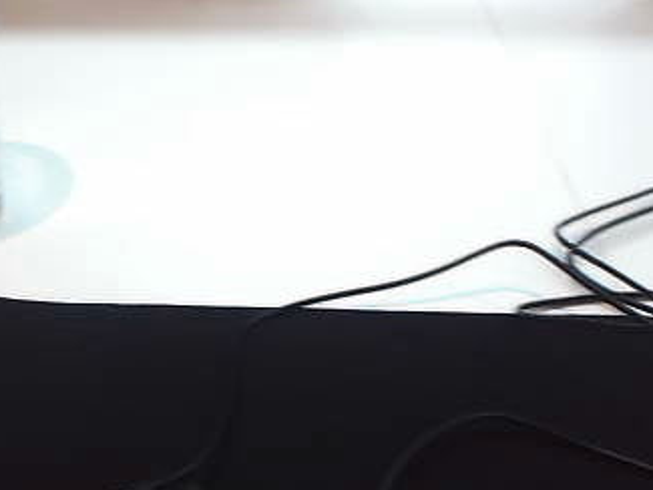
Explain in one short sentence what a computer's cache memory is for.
Cache memory keeps frequently used data close to the processor so it can be accessed quickly.
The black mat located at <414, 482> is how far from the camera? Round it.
Roughly 29 cm
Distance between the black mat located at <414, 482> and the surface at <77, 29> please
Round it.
Roughly 45 cm
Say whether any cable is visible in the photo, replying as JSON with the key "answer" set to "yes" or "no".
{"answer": "yes"}
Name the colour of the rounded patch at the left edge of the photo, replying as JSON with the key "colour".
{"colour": "light blue"}
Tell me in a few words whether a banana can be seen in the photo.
No, there's no banana.
